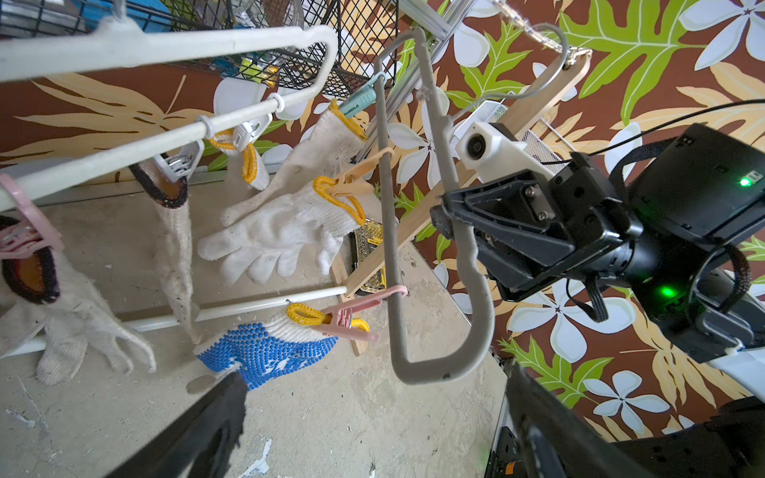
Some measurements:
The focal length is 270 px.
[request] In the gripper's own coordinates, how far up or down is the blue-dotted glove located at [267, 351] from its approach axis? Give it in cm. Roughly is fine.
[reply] 12 cm down.
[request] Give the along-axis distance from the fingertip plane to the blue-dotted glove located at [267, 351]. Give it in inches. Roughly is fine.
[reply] 5 in.
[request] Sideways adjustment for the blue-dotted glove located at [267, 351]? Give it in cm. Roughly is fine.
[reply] 11 cm left.
